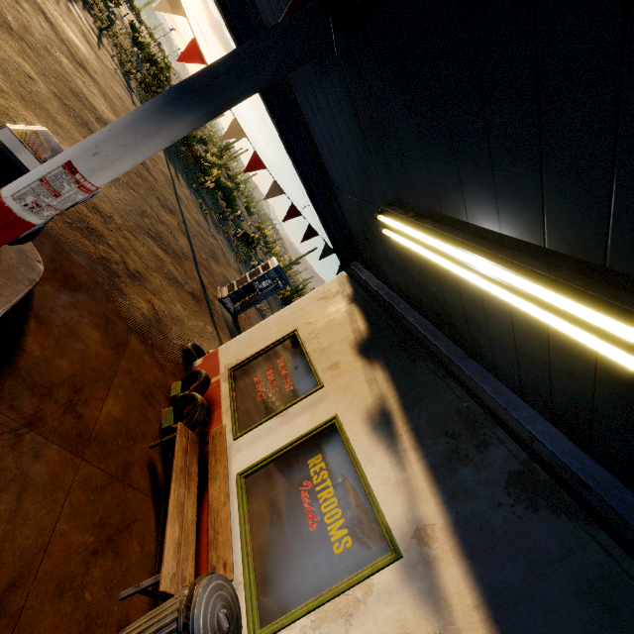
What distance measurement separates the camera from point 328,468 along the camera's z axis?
12.5 ft

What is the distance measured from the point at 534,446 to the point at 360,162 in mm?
3323

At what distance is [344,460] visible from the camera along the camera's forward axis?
12.4 ft

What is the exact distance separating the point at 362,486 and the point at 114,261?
631cm

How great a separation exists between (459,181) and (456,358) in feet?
7.54

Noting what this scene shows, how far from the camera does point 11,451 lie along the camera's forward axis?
9.36 ft

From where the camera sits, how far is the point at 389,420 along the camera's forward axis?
385cm

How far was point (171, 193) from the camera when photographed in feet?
48.3

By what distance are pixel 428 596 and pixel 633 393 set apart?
2158mm

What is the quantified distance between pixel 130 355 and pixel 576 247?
581 centimetres

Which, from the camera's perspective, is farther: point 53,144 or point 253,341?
point 253,341

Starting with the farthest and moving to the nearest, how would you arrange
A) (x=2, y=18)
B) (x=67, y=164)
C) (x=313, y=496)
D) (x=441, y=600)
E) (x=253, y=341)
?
(x=2, y=18) → (x=253, y=341) → (x=313, y=496) → (x=441, y=600) → (x=67, y=164)

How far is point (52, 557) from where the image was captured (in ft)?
8.86

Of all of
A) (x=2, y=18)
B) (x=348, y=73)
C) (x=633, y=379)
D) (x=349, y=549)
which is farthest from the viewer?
(x=2, y=18)

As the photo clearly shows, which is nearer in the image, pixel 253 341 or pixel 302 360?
pixel 302 360

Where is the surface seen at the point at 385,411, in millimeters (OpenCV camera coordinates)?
(861, 1183, 3963)

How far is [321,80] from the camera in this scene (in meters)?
3.35

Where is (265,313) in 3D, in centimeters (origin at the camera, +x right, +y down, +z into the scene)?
(-357, -24, 2216)

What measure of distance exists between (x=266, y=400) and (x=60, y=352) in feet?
9.25

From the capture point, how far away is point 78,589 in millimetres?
2740

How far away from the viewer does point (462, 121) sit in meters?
1.87

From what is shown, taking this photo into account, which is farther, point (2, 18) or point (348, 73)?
point (2, 18)

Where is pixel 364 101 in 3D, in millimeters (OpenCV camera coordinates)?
(412, -1888, 2777)
